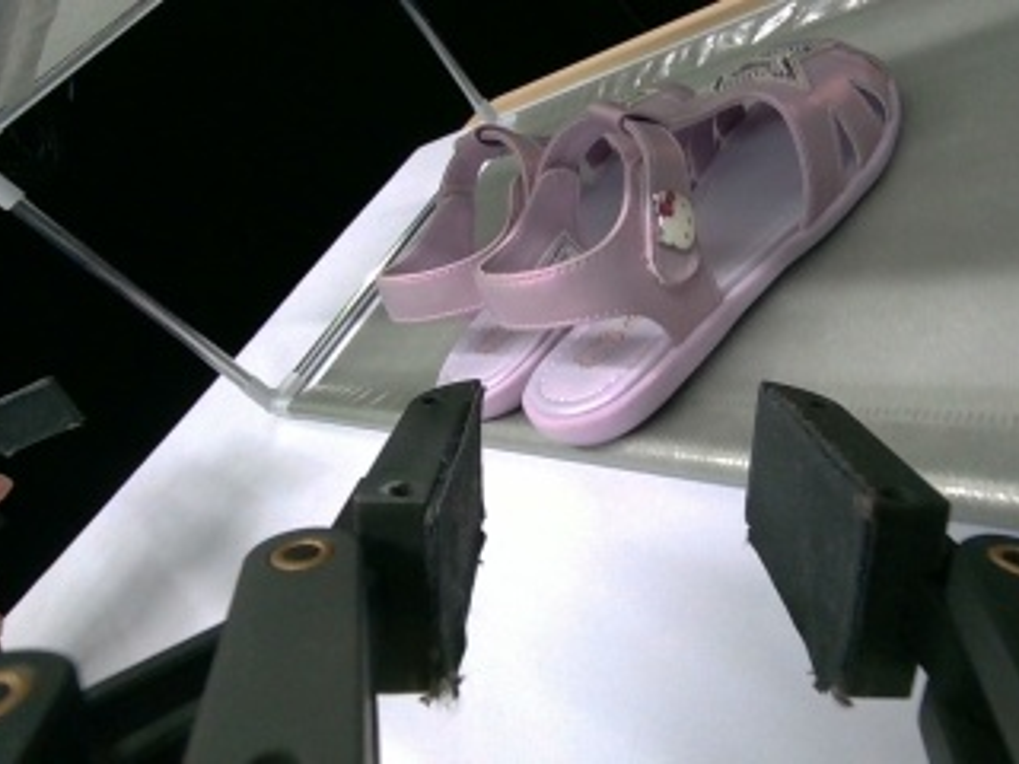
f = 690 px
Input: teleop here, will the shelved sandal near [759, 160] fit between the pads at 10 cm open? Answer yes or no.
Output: yes
